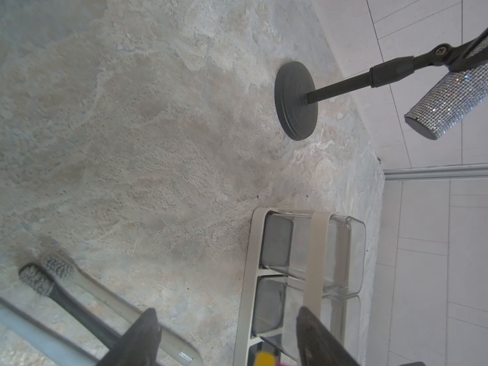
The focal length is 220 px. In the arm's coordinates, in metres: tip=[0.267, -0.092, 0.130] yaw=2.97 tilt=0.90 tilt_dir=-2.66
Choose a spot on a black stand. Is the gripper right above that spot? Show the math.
Black stand: at (297, 96)
Going straight down, the gripper lands at: (128, 260)
Gap right in the picture ≈ 0.234 m
Gap up in the picture ≈ 0.190 m
Picture right, in the arm's axes = (cos(yaw), sin(yaw)) = (cos(2.97), sin(2.97)) = (-0.985, 0.171)
Picture up, in the arm's axes = (-sin(yaw), cos(yaw)) = (-0.171, -0.985)
Move = gap right × picture right + gap up × picture up = 0.234 × (-0.985, 0.171) + 0.190 × (-0.171, -0.985) = (-0.263, -0.147) m
Goal = tip + move = (0.267, -0.092) + (-0.263, -0.147) = (0.004, -0.239) m
Distance to move = √((-0.263)² + (-0.147)²) = 0.301 m
Lined up (within 0.02 m)? 0.301 ≥ 0.02, so no
